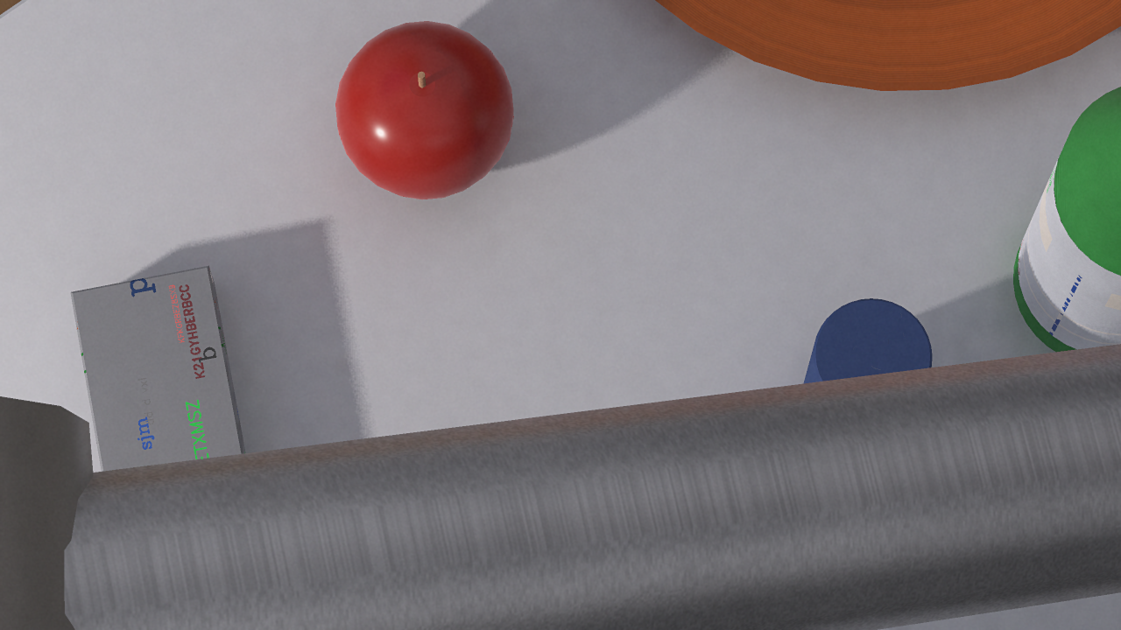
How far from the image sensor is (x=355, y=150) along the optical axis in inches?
51.92

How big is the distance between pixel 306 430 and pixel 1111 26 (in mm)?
322

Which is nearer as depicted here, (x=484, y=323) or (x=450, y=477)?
(x=450, y=477)

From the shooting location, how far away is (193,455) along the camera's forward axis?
130.5cm

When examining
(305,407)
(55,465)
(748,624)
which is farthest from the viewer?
(305,407)

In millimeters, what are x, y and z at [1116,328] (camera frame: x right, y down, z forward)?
(190, 5, 1290)

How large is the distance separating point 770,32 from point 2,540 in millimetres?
518

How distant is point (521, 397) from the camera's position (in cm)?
133.5

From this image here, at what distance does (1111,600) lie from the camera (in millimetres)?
1317

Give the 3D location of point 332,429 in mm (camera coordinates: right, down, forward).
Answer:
(-81, 40, 1332)

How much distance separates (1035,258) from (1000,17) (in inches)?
4.32

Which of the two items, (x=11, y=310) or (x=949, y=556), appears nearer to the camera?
(x=949, y=556)

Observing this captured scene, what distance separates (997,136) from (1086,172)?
0.15 m

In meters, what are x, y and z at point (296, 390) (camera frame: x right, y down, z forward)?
(-0.094, 0.027, 1.336)

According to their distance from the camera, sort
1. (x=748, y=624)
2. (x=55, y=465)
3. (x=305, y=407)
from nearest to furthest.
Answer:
(x=55, y=465) < (x=748, y=624) < (x=305, y=407)

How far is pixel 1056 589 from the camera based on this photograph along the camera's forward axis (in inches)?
40.62

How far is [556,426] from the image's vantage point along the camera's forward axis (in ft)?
3.23

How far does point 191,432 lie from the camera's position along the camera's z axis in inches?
51.48

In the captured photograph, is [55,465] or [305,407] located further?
[305,407]

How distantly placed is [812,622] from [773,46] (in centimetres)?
38.9

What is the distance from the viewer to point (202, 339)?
131.6cm

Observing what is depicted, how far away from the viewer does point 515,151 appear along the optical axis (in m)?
1.36

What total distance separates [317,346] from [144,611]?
1.390 ft
